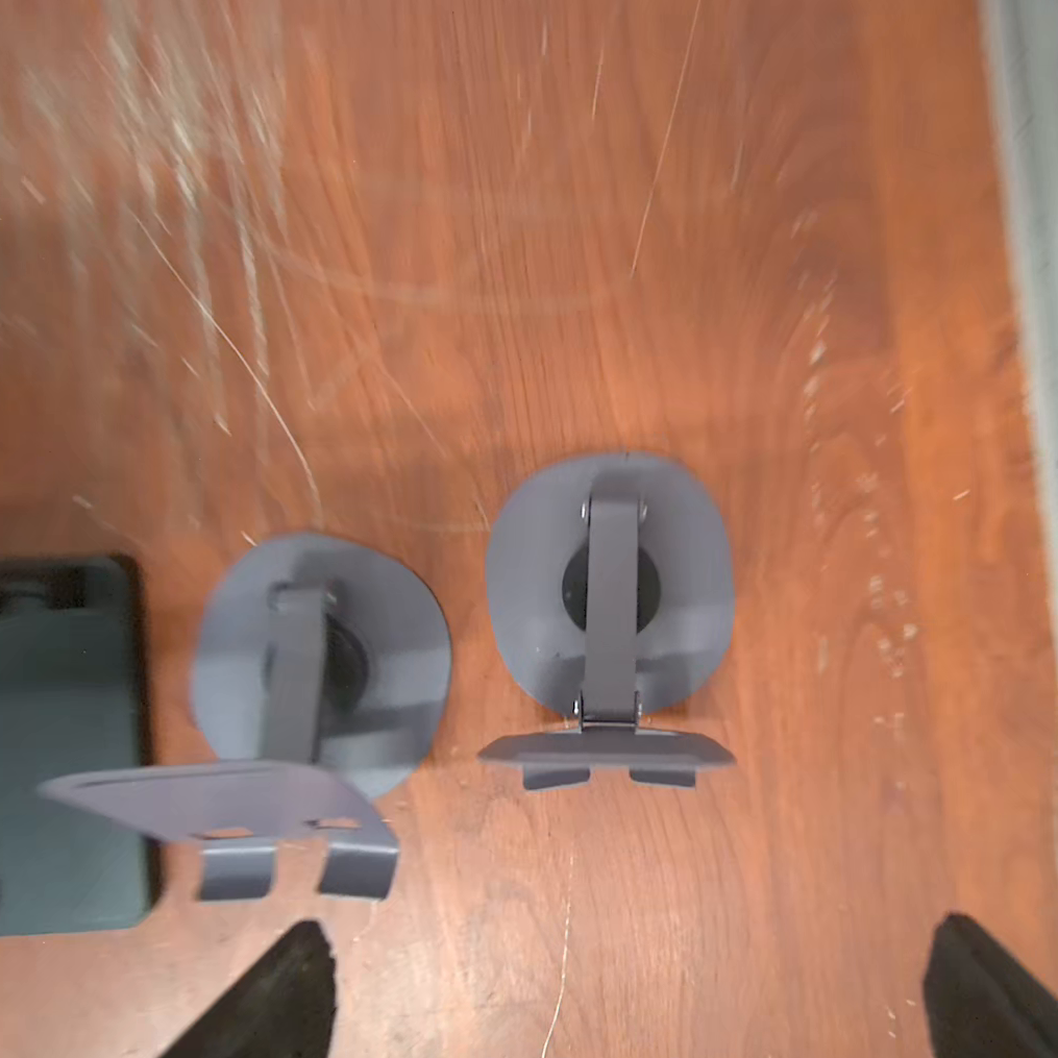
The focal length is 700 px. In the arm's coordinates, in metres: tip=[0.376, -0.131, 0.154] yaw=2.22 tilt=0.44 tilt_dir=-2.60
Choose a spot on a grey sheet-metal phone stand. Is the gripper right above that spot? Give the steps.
Grey sheet-metal phone stand: at (611, 558)
Going straight down, the gripper lands at: (620, 728)
Error right in the image ≈ -0.004 m
Error up in the image ≈ 0.048 m
Image right, in the arm's axes = (cos(yaw), sin(yaw)) = (cos(2.22), sin(2.22)) = (-0.605, 0.797)
Image up, in the arm's axes = (-sin(yaw), cos(yaw)) = (-0.797, -0.605)
Move = error right × image right + error up × image up = -0.004 × (-0.605, 0.797) + 0.048 × (-0.797, -0.605) = (-0.036, -0.032) m
Target = tip + move = (0.376, -0.131) + (-0.036, -0.032) = (0.340, -0.163) m
Length of the move = √((-0.036)² + (-0.032)²) = 0.048 m
Lined up (within 0.02 m)? 0.048 ≥ 0.02, so no
